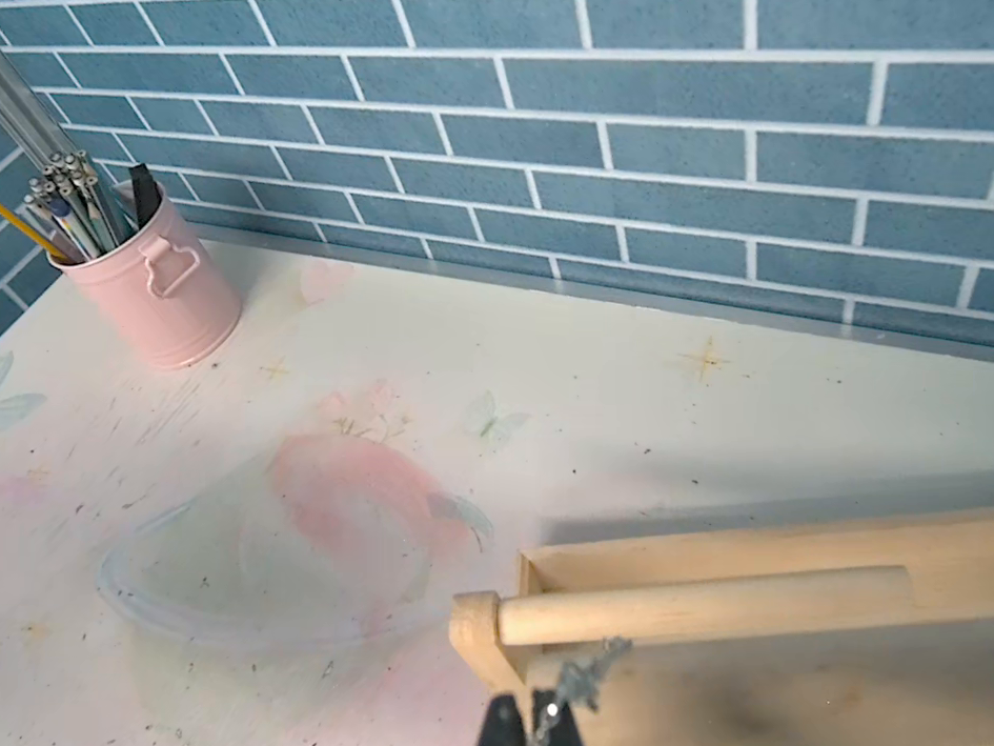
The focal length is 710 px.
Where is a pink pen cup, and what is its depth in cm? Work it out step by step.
Pixel: (161, 291)
Opposite edges: (122, 244), (202, 358)
Size in the image = sqrt((202 - 122)^2 + (358 - 244)^2) = 139 px
True size ≈ 11.1 cm
Distance = focal length * true size / size in the image = 710 * 11.1 / 139 = 56.7 cm
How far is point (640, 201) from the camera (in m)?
0.486
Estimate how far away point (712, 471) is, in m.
0.426
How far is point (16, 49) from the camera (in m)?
0.669
